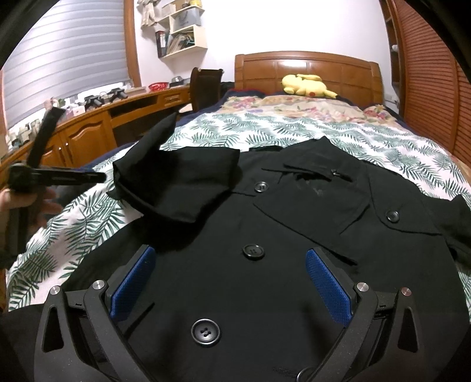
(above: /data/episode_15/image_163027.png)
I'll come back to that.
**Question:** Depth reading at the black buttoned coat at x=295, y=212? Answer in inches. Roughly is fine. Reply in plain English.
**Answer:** Somewhere near 9 inches.

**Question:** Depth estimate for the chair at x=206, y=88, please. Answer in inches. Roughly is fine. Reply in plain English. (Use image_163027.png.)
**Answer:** The chair at x=206, y=88 sits about 47 inches away.

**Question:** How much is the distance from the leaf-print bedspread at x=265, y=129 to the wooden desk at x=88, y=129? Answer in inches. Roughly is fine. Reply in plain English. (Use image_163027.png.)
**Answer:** That's roughly 41 inches.

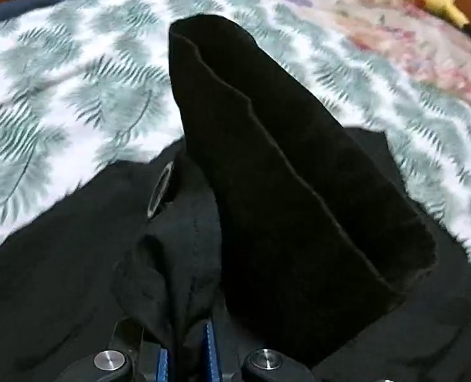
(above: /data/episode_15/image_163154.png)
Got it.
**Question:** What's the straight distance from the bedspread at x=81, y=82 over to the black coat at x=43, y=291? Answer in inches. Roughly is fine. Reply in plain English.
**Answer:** ~13 inches

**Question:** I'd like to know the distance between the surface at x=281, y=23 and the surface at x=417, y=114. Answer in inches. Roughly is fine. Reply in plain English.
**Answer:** approx 15 inches

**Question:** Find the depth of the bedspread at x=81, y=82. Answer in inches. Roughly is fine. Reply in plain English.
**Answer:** Looks like 20 inches.

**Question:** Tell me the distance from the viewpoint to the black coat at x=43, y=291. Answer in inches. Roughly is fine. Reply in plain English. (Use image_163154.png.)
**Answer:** 11 inches from the camera.

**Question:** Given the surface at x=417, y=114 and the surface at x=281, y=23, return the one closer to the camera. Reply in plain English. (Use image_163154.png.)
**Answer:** The surface at x=417, y=114, I think.

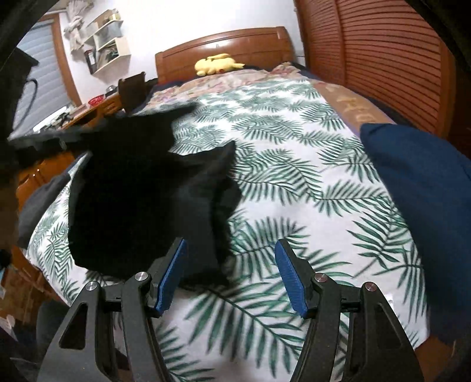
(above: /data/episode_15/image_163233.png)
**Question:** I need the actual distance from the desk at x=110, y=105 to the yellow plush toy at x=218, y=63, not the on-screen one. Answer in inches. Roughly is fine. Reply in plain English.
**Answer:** 47 inches or so.

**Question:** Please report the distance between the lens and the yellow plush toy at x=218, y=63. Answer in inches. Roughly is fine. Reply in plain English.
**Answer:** Looks like 52 inches.

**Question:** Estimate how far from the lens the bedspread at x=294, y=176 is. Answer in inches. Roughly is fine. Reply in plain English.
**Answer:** Approximately 11 inches.

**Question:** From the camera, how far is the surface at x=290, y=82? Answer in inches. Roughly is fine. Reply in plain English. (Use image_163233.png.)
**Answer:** Roughly 25 inches from the viewpoint.

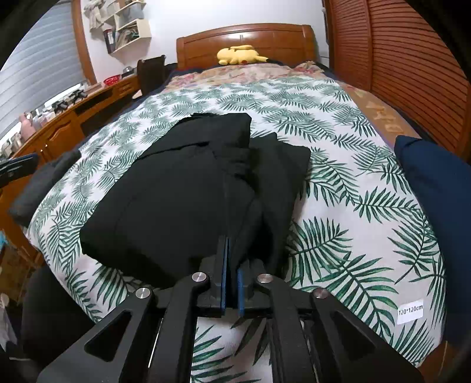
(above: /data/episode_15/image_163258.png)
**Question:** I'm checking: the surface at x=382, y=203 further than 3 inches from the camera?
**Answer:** yes

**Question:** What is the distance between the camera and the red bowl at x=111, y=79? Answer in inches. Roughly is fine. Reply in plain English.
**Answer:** That's 54 inches.

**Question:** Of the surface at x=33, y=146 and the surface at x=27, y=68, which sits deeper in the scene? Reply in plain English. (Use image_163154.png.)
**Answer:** It's the surface at x=27, y=68.

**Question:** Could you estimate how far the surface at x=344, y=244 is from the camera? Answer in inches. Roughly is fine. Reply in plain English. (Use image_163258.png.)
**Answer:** That's 6 inches.

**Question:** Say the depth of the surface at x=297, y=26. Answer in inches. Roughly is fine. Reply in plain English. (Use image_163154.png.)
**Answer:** 35 inches or so.

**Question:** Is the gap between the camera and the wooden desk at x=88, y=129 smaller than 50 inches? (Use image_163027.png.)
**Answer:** yes

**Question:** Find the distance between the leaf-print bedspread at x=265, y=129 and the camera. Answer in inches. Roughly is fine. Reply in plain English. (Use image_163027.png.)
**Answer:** Approximately 22 inches.

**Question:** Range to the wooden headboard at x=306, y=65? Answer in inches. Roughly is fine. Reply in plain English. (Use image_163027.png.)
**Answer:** That's 47 inches.

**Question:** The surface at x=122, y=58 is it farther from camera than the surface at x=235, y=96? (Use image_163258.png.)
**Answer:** yes

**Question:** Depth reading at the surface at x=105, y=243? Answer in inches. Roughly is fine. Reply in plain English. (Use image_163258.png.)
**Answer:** About 6 inches.

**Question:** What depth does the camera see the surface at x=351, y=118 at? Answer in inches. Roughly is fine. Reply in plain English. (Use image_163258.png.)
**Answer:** Close to 14 inches.

